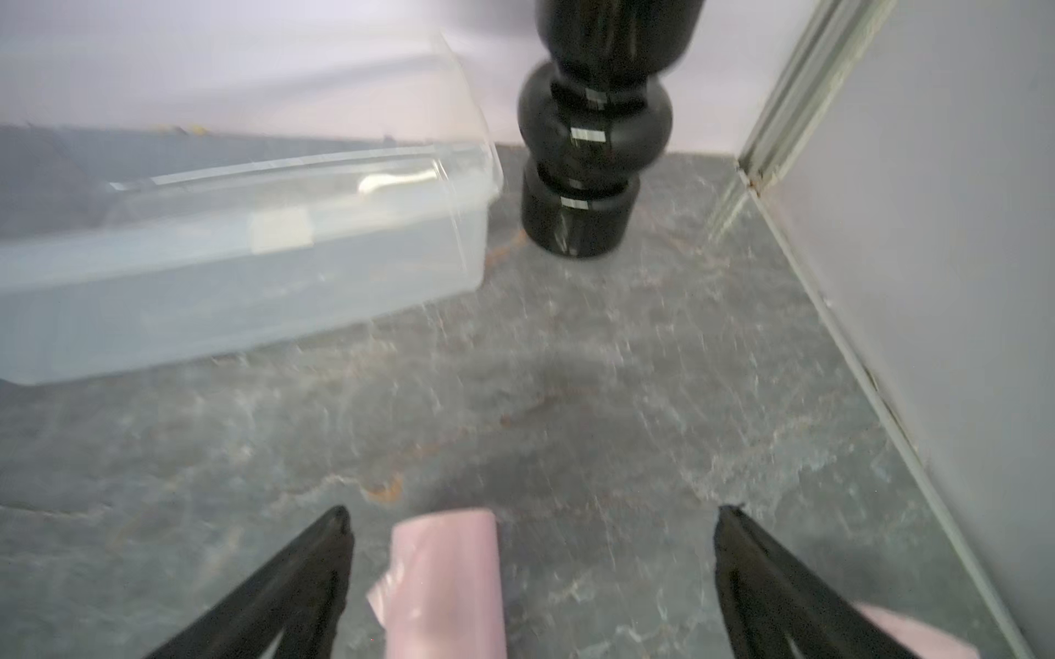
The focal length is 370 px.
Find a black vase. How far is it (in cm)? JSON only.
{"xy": [595, 117], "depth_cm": 22.1}
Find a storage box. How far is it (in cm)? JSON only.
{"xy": [192, 236], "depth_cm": 15.9}
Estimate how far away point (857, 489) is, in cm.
21.5
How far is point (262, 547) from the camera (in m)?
0.177
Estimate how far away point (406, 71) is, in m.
0.314
